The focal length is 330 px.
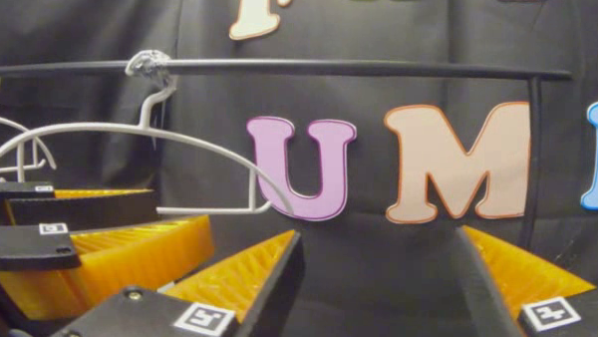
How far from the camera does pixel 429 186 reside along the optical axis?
25.62 inches

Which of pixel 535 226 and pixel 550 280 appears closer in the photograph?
pixel 550 280

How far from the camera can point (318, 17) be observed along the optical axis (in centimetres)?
74.1

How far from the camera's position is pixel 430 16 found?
0.611m

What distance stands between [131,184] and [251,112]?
1.466 feet

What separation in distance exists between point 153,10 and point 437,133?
38.32 inches

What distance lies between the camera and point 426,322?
0.686 metres

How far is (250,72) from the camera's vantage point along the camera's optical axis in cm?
31.2

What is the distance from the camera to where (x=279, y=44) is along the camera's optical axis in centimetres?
78.7

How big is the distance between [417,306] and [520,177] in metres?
0.435

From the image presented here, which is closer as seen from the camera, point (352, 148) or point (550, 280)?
point (550, 280)

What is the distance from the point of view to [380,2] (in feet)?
2.186

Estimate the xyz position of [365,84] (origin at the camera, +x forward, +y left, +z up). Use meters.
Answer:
(0.690, -0.150, 0.218)

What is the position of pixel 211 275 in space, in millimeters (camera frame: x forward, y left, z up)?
(120, 37, -50)

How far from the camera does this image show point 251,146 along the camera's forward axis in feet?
2.726

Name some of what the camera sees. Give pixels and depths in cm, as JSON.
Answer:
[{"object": "thin upright post", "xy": [534, 155], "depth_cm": 30.4}]

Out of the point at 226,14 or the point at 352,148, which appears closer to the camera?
the point at 352,148

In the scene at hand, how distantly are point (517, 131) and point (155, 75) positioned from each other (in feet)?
2.161
